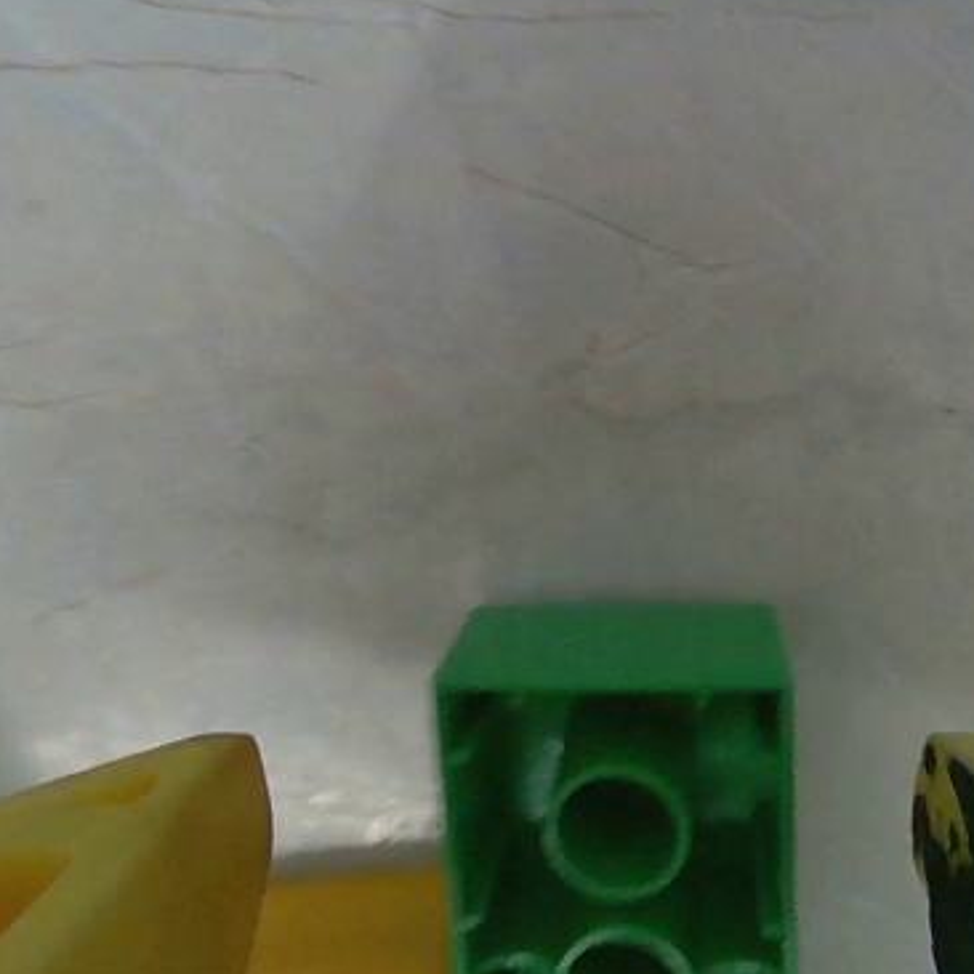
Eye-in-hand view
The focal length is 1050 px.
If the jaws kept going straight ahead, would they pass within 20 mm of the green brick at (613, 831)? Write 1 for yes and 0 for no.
1

